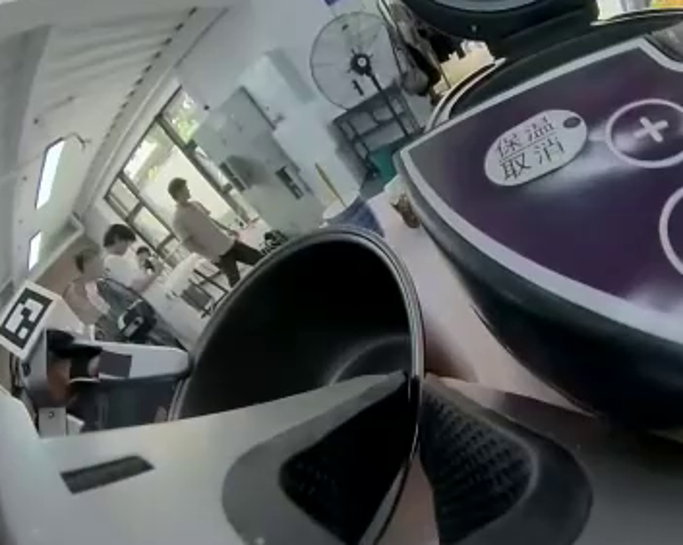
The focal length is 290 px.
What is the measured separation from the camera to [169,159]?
160.44 inches

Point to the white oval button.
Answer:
(533, 151)

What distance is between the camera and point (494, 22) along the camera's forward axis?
194 millimetres

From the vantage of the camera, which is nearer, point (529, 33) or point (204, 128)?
point (529, 33)

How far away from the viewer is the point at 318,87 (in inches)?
107.82

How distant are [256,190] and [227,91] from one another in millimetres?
1182

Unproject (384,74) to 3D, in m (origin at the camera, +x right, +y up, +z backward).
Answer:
(0.315, 1.836, -2.345)

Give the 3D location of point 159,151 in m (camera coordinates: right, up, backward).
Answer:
(-2.781, 1.679, -4.016)

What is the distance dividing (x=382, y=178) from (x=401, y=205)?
8.079 ft

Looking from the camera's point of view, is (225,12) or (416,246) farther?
(225,12)

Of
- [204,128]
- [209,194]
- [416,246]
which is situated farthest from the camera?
[209,194]

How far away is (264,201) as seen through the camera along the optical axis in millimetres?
3370

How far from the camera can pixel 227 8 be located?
7.658ft

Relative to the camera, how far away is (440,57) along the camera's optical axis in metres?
2.037

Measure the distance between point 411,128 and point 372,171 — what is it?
61.2cm

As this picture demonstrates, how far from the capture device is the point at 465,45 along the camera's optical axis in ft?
6.408

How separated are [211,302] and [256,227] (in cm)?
130.6

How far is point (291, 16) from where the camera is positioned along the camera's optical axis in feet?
7.557
